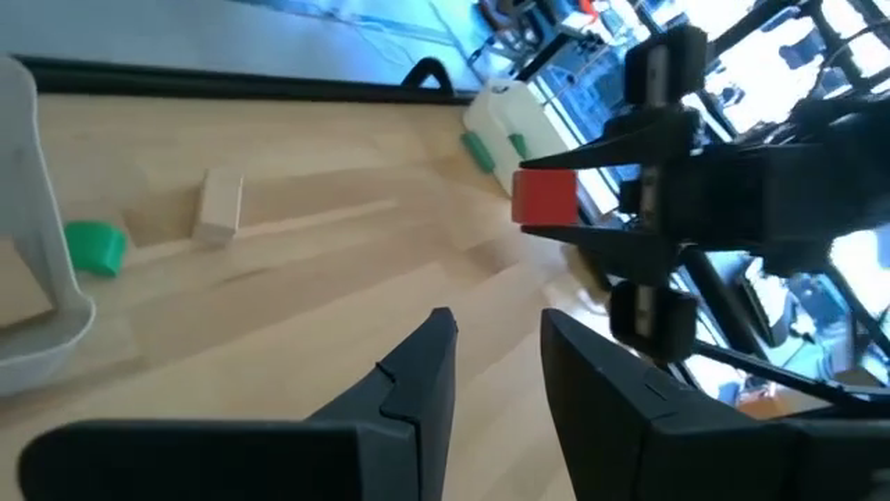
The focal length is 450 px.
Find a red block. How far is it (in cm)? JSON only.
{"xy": [545, 188], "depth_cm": 24.0}
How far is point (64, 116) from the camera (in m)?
0.353
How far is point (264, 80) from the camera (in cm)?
49.5
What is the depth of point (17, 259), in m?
0.276
